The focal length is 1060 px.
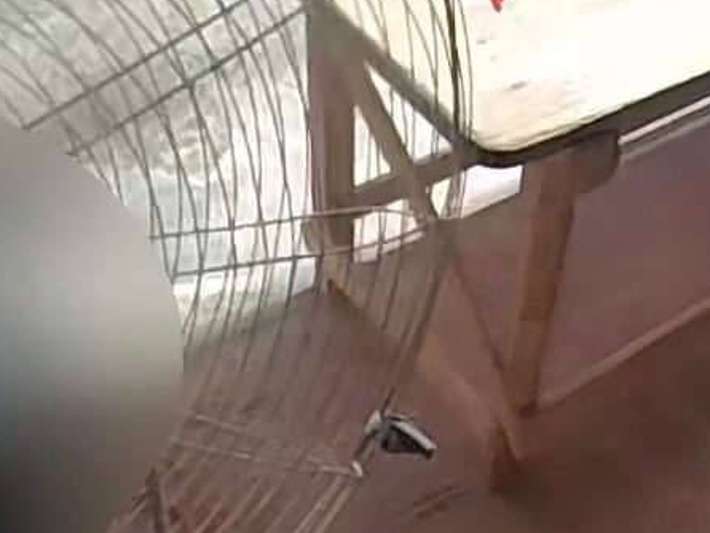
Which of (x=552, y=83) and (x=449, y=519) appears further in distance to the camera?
(x=449, y=519)

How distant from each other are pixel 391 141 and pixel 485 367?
0.343 m

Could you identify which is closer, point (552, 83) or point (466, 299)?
point (552, 83)

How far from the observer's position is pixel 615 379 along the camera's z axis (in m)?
1.586

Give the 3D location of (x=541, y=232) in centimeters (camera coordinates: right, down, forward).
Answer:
(22.2, -4.1, 124.9)

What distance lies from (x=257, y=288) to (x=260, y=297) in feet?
0.078

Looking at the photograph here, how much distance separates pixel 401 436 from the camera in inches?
29.46

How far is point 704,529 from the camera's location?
1579 millimetres

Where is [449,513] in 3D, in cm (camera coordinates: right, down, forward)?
(14.0, 36.2, 156.8)

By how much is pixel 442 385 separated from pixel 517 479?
17.7cm

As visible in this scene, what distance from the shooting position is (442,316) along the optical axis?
148.8cm

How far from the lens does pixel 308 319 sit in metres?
1.520

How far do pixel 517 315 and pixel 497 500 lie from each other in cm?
36.0

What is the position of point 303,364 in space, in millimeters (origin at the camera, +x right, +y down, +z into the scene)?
(-70, 140, 1550)

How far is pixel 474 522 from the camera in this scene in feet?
5.101

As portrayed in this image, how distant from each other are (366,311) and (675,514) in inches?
22.34

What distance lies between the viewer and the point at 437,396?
5.021 ft

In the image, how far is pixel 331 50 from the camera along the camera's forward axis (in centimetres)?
153.0

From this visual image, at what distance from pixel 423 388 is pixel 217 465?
31.4 centimetres

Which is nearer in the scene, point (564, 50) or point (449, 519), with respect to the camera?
point (564, 50)

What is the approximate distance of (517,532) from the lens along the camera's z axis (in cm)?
153.2
